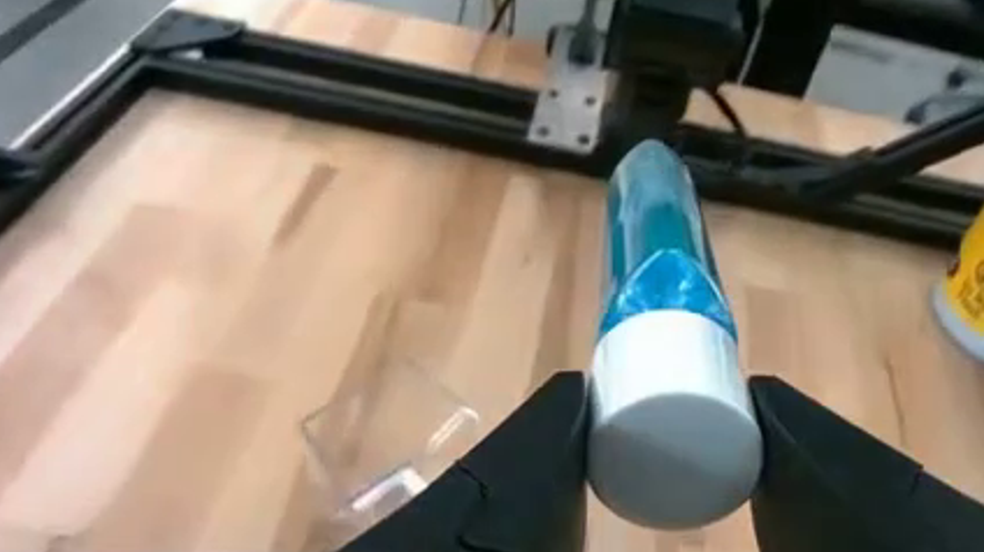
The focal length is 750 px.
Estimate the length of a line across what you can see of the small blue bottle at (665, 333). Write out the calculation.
True size ≈ 1.9 cm
Edge pixels: (599, 333), (734, 333)
Size in the image = 734 − 599 = 135 px
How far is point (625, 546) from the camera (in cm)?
36.8
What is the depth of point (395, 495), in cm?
36.5
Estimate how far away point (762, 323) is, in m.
0.493
